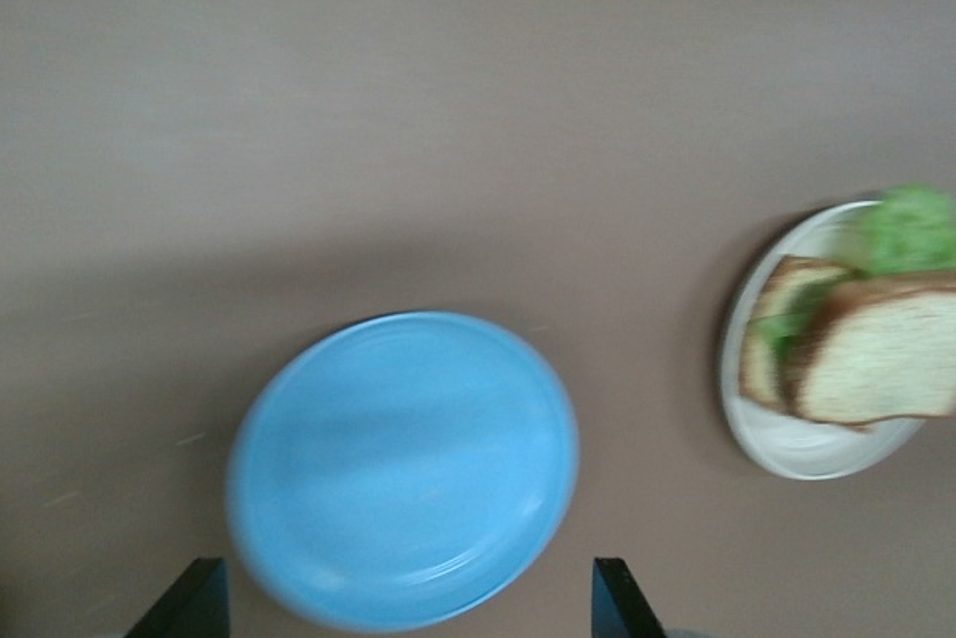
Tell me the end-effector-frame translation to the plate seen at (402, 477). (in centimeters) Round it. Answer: 2 centimeters left, 4 centimeters down, 21 centimeters forward
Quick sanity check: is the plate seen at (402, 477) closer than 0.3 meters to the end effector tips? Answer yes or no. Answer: Yes
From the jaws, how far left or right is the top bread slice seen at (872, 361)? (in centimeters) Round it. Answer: 29 centimeters right
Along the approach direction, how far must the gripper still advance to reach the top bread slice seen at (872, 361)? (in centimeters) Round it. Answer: Approx. 24 centimeters
